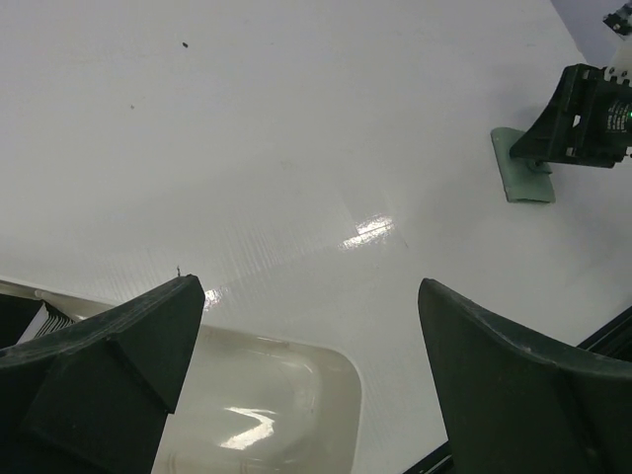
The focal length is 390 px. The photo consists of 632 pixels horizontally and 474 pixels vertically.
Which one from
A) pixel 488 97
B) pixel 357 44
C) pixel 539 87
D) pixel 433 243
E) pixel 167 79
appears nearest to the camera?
pixel 167 79

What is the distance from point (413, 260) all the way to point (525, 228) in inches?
7.27

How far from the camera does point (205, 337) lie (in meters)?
0.315

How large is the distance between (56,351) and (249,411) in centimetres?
26.8

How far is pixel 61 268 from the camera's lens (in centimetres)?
30.0

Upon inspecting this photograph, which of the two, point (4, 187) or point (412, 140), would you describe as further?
point (412, 140)

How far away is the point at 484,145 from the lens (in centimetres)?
51.0

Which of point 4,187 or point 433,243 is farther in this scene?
point 433,243

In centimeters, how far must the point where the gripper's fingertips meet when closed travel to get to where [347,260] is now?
24.0

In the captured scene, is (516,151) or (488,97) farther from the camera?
(488,97)

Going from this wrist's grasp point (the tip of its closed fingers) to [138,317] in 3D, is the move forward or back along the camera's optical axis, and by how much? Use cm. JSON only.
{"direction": "back", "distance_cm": 5.0}

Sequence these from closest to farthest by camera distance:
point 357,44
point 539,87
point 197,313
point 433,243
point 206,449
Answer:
point 197,313, point 206,449, point 433,243, point 357,44, point 539,87

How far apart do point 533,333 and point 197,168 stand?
0.330 m

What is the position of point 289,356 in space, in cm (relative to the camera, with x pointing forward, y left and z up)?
(33.7, 2.6, -10.5)

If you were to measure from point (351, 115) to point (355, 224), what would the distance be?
135 mm

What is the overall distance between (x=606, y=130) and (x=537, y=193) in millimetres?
121

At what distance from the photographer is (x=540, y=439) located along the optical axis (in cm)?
6.5

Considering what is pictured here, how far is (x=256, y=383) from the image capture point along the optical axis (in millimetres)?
322

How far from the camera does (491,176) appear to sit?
0.497 meters

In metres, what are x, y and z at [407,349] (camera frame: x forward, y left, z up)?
(0.381, -0.087, -0.111)

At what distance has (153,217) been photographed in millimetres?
334

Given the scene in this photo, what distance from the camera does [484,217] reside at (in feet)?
1.542

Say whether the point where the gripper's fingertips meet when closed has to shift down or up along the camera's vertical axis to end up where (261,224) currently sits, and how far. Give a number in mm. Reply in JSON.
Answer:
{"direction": "up", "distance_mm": 29}

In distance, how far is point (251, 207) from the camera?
0.368 m

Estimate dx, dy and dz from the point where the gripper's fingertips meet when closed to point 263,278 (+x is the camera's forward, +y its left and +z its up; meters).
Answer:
(0.202, 0.047, -0.021)

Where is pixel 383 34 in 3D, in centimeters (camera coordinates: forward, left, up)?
(50.7, -8.5, 26.9)

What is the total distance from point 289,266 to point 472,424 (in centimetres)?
27.9
